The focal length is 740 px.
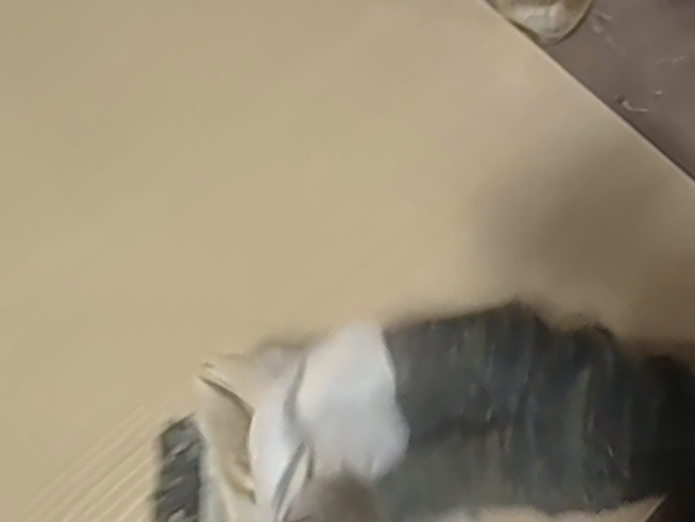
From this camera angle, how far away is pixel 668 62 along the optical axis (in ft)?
1.479

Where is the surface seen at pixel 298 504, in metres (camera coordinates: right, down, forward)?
(-0.016, 0.085, 0.274)

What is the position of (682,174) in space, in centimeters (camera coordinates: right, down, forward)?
(19.6, -5.0, 40.6)

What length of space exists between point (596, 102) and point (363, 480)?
268mm

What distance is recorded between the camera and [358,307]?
61.2cm

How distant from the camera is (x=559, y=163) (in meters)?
0.437

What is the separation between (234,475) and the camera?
28.4 cm

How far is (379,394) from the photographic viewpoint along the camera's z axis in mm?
262

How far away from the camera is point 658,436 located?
26.3 centimetres

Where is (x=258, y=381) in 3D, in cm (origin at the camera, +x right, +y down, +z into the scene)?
(-3.3, 4.6, 30.1)

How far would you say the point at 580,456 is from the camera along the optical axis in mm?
247

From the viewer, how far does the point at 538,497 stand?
0.252 meters

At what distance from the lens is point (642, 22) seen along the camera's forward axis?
46.3 cm
